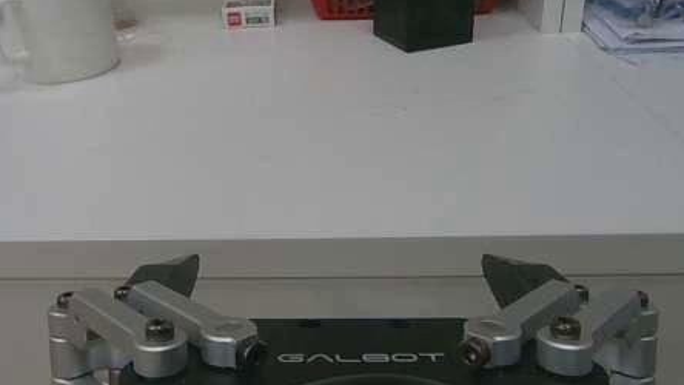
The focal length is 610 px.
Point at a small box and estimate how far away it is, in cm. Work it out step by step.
Position in the image: (251, 10)
Endpoints: (222, 4), (274, 4)
Apparent size = 274 - 222 = 52 px
Physical size ≈ 5.9 cm
Depth = focal length × physical size / apparent size = 610 × 5.9 / 52 = 69.2 cm
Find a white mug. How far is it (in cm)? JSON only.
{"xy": [63, 14], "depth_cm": 50.4}
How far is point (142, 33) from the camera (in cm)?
66.0
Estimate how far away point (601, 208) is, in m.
0.307
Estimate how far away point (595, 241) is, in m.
0.290
